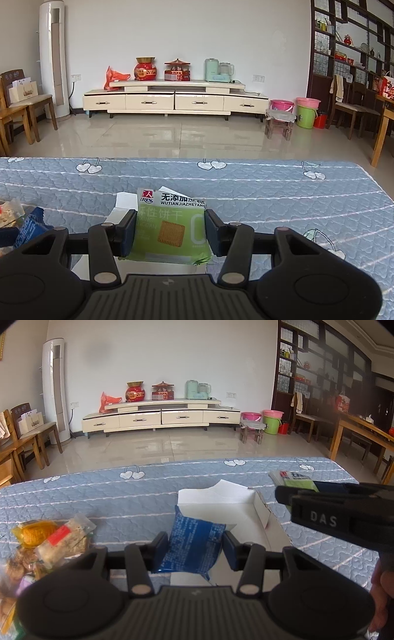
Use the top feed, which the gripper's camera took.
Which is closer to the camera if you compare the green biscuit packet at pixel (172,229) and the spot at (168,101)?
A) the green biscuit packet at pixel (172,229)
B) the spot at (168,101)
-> A
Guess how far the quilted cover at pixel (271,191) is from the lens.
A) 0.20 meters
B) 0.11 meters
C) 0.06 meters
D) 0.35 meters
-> D
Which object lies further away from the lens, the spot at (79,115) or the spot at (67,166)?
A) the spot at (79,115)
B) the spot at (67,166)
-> A
